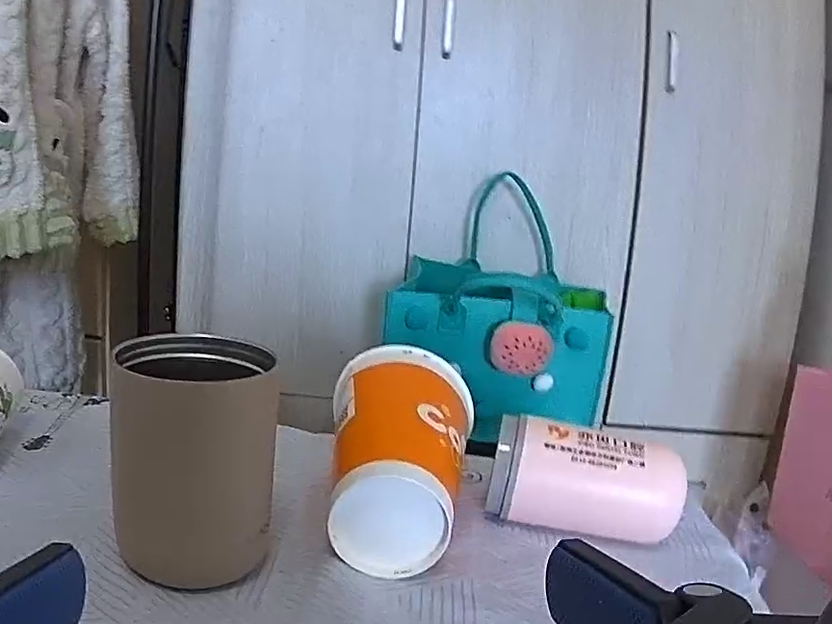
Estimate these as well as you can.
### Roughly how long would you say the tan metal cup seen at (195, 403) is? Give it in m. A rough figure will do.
0.12

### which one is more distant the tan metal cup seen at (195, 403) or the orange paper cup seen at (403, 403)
orange paper cup

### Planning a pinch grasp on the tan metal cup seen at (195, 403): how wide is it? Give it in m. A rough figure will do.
0.07

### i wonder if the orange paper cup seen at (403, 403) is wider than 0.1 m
no

